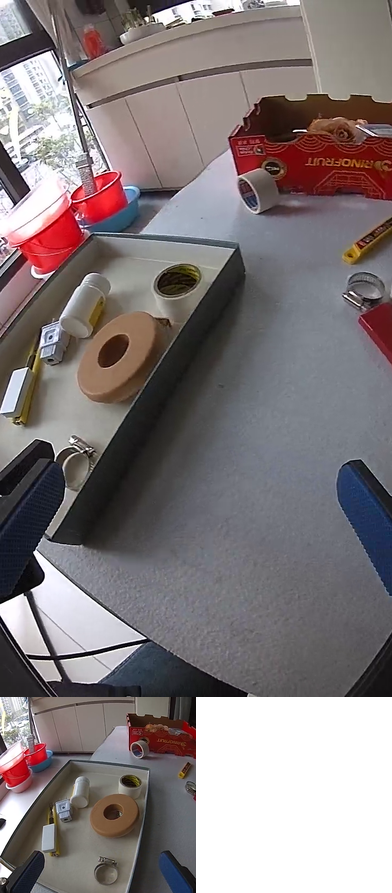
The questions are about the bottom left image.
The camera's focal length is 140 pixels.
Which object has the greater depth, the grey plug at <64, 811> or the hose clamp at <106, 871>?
the grey plug
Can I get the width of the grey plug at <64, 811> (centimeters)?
3.0 cm
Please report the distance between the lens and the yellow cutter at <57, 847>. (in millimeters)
207 mm
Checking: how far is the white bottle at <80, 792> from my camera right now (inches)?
9.7 in
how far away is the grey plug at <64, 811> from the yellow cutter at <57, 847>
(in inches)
2.8 in
